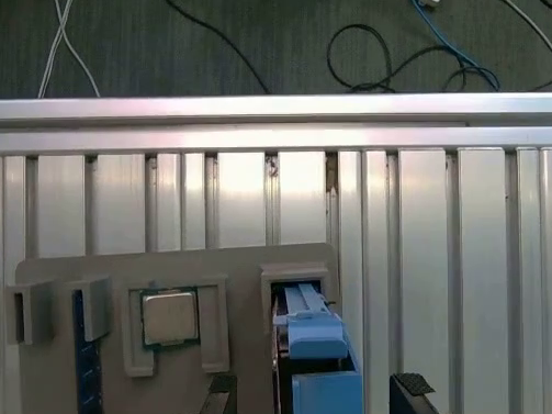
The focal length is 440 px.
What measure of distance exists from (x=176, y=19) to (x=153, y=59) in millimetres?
123

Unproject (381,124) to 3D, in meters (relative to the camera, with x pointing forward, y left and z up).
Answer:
(0.298, -0.072, 0.056)

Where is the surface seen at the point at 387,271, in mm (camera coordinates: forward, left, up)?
(285, -74, -43)

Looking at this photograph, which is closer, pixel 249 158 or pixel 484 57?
pixel 249 158

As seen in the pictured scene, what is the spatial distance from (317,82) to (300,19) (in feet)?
0.573

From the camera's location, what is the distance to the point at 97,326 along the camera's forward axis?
26.2 cm

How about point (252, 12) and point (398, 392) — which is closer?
point (398, 392)

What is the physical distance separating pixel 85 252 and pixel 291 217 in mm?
138

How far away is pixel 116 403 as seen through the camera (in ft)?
0.899

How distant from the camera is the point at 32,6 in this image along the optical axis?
3.876ft

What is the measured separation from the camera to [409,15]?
1149 millimetres

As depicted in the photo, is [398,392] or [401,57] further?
[401,57]

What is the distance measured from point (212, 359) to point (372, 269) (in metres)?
0.117

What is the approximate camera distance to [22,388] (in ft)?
0.917

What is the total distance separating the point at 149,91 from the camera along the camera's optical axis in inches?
45.61

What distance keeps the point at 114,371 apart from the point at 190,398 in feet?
0.168

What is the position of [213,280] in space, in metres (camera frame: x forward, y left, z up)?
(0.268, 0.038, -0.045)

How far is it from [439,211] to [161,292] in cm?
18.7

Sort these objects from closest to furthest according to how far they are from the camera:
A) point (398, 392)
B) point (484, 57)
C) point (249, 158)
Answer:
point (398, 392), point (249, 158), point (484, 57)

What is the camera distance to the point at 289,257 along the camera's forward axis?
27.8cm

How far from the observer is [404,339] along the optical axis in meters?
0.281

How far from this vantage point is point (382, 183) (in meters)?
0.288

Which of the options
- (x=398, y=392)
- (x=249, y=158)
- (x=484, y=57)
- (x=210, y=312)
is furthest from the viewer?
(x=484, y=57)
